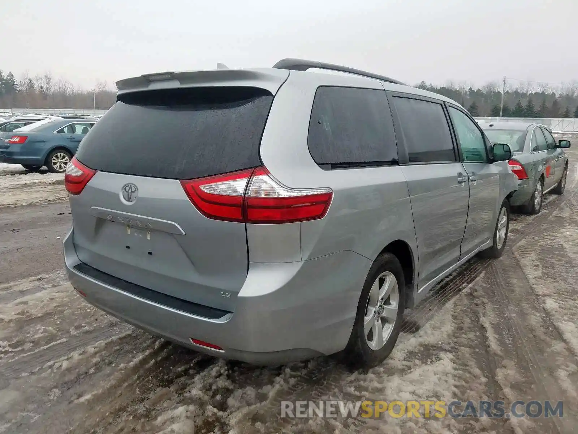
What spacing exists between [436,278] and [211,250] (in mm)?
2195

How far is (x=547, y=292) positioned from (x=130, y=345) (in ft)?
12.9

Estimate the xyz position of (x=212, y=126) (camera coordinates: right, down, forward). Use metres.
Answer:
(-0.40, -0.48, 2.23)

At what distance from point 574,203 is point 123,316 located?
9871 millimetres

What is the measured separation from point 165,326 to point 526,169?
275 inches

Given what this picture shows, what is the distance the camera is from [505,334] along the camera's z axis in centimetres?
340

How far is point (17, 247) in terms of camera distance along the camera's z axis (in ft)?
17.8

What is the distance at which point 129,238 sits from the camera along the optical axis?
241cm

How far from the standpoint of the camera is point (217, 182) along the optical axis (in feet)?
6.70

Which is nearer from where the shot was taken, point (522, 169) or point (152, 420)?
point (152, 420)

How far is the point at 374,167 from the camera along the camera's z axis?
2.64 meters

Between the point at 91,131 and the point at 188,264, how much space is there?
1.39m

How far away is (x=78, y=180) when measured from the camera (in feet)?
8.81

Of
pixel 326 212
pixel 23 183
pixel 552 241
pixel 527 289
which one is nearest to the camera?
pixel 326 212

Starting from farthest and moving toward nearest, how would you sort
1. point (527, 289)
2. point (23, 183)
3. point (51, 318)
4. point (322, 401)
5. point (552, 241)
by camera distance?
point (23, 183) > point (552, 241) > point (527, 289) > point (51, 318) > point (322, 401)

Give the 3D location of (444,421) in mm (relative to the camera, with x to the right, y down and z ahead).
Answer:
(871, 1145, 2383)

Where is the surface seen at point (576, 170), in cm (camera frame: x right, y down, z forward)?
(1066, -173, 1572)

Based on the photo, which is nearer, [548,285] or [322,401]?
[322,401]

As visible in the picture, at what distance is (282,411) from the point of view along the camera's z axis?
2441mm

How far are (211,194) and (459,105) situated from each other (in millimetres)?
3236

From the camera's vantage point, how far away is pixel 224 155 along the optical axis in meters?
2.11

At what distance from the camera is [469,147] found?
4.11 metres

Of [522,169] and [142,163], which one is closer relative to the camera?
[142,163]
